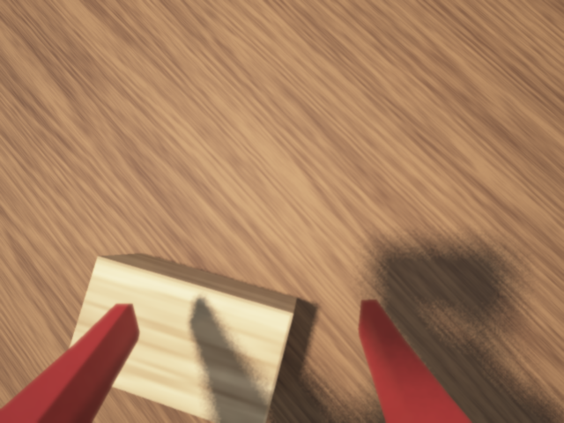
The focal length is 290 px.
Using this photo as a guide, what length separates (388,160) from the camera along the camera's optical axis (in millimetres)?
134

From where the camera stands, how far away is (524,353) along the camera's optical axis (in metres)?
0.12

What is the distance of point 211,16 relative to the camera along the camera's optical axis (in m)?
0.15

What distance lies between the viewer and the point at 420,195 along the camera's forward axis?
0.13m

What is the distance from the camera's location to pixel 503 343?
12.2 cm

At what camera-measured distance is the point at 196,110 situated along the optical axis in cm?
14.5

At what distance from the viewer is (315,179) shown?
0.14 metres

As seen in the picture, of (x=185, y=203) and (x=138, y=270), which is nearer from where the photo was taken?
(x=138, y=270)

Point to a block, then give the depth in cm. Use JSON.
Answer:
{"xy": [193, 336], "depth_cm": 10.3}

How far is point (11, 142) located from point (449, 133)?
21.7 cm

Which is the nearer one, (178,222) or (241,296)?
(241,296)

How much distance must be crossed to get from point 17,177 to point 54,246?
4.2 centimetres

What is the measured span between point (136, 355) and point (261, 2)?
0.17m

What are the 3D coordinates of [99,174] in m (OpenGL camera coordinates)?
(-0.091, 0.018, -0.146)

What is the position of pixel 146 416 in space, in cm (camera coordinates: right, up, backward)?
(-6.1, -9.2, -13.2)

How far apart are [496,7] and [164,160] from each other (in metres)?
0.17

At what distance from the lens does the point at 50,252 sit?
0.474ft
